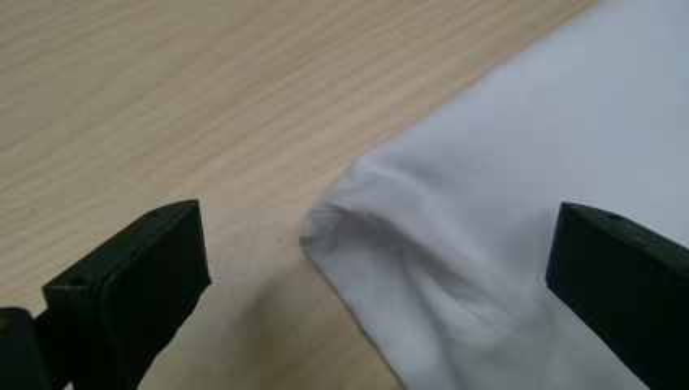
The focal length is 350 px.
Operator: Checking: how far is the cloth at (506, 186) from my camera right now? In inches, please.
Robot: 4.0
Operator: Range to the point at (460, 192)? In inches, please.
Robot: 4.0
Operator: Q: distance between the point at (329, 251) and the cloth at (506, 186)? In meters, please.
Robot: 0.056
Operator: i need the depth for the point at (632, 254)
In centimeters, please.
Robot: 6.6
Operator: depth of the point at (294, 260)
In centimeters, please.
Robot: 11.5
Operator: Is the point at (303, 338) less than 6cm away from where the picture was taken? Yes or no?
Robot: no
